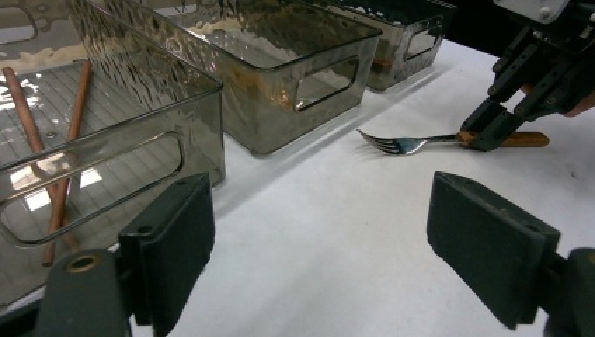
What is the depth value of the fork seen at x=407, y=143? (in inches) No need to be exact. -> 11 inches
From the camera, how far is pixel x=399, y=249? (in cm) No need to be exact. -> 20 centimetres
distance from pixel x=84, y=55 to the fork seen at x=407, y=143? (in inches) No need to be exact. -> 14 inches
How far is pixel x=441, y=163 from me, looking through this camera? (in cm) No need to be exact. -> 27 centimetres
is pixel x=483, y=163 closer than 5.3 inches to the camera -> no
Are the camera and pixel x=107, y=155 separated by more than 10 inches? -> no
